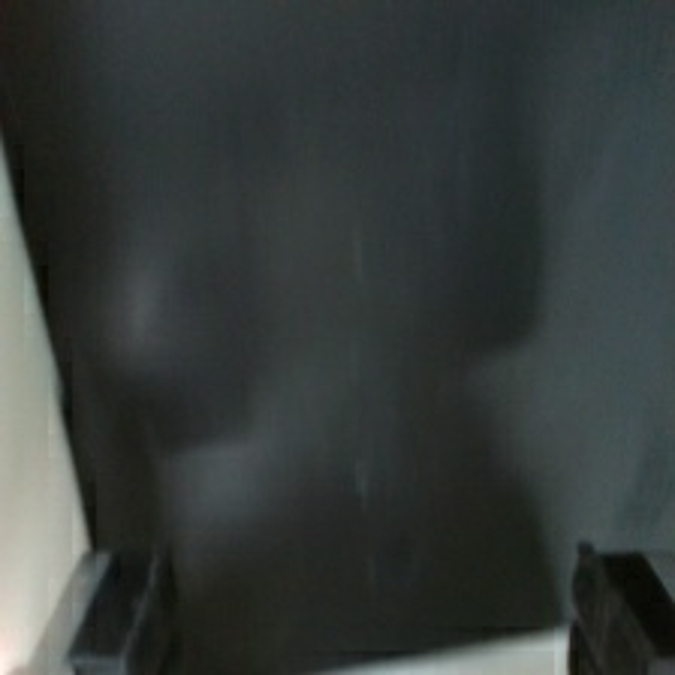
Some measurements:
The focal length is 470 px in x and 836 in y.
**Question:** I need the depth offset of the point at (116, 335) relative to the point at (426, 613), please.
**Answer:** approximately -34 millimetres

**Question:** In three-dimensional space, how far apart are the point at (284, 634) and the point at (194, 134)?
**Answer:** approximately 71 millimetres

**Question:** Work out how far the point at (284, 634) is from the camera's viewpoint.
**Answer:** approximately 114 millimetres

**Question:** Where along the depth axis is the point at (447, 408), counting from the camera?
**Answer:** approximately 100 millimetres

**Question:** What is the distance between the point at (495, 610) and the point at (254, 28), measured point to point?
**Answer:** approximately 98 millimetres

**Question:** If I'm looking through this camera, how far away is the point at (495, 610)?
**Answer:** approximately 122 millimetres

